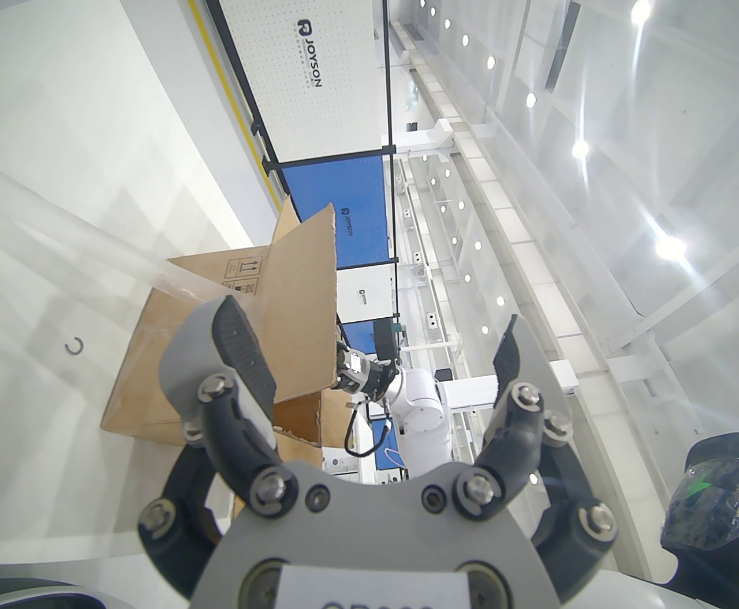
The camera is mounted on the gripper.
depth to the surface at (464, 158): 20 feet
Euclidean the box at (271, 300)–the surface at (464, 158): 23 feet
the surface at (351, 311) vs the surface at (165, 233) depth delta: 14 feet
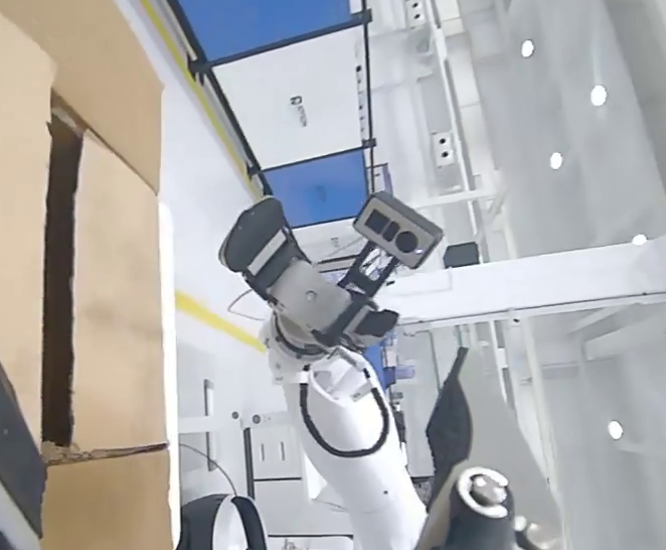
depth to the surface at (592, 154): 19 feet
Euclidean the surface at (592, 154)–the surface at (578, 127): 1 foot
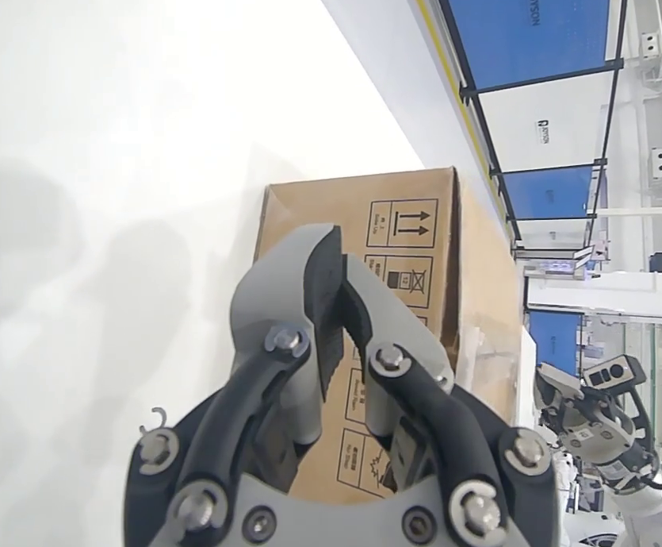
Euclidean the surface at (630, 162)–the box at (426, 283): 20 feet
